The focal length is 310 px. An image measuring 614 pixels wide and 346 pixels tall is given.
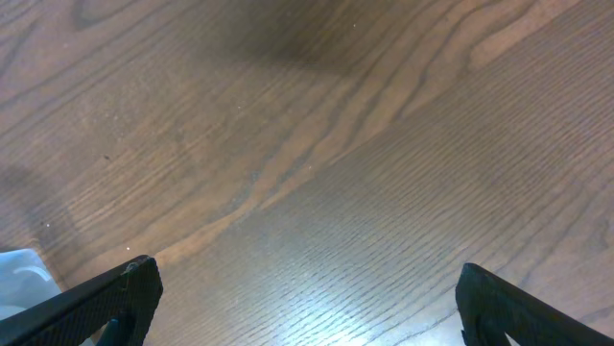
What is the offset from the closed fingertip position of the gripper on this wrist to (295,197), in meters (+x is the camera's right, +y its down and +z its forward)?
(-0.008, -0.011, 0.192)

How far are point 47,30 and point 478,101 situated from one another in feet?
1.407

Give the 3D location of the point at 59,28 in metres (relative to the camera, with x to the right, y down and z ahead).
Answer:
(-0.253, -0.148, 0.318)

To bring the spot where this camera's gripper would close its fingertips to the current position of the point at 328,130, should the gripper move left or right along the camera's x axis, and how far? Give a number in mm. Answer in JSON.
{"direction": "right", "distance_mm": 22}

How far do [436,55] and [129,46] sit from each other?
29.4cm

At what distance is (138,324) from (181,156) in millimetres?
234

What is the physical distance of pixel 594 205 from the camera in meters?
0.257

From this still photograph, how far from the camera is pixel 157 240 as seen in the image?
30.2 cm

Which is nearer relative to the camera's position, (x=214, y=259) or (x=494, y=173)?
(x=494, y=173)

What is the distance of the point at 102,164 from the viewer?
31.0 cm

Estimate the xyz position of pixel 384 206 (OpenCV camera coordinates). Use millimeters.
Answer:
(71, 31, 277)

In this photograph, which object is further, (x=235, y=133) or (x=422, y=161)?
(x=235, y=133)

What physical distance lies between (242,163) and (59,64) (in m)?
0.220

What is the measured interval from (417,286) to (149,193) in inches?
10.48

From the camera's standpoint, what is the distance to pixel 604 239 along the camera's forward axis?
10.06 inches

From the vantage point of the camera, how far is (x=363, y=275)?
0.279 meters

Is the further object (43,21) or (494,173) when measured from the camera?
(43,21)

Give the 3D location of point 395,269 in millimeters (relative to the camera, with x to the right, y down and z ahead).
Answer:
(81, 87, 275)

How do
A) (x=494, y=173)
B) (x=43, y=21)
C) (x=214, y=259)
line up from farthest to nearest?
(x=43, y=21)
(x=214, y=259)
(x=494, y=173)

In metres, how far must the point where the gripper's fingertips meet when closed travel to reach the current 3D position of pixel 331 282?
0.200

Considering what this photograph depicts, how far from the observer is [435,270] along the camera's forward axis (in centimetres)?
27.1

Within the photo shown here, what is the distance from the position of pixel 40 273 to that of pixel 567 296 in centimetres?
49.1

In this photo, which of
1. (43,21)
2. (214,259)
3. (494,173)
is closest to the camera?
(494,173)

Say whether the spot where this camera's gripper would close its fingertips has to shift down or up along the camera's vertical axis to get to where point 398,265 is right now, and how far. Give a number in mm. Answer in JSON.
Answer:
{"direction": "down", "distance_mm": 48}

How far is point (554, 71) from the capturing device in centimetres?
26.2

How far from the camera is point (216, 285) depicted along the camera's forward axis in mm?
295

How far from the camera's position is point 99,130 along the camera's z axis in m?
0.311
